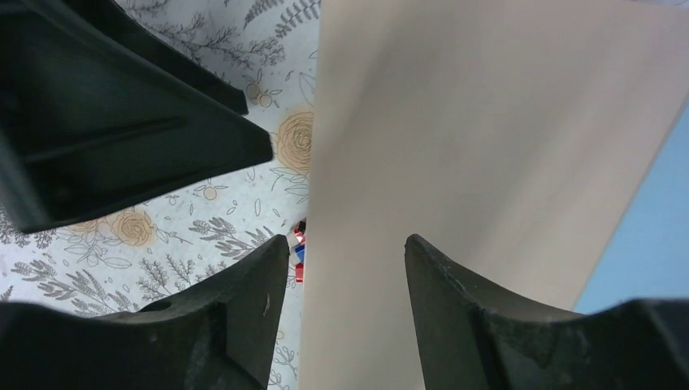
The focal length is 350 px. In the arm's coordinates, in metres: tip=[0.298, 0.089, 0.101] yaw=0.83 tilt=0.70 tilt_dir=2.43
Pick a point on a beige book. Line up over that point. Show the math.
Beige book: at (498, 103)
Going straight down, the gripper lands at: (351, 200)
Gap right in the image ≈ 0.098 m
Gap up in the image ≈ 0.066 m
Image right, in the arm's axes = (cos(yaw), sin(yaw)) = (cos(0.83), sin(0.83)) = (0.675, 0.738)
Image up, in the arm's axes = (-sin(yaw), cos(yaw)) = (-0.738, 0.675)
Move = gap right × image right + gap up × image up = 0.098 × (0.675, 0.738) + 0.066 × (-0.738, 0.675) = (0.017, 0.117) m
Goal = tip + move = (0.298, 0.089) + (0.017, 0.117) = (0.315, 0.206) m
Distance to move = √(0.017² + 0.117²) = 0.118 m
Lined up before the move (within 0.02 m)? 0.118 ≥ 0.02, so no
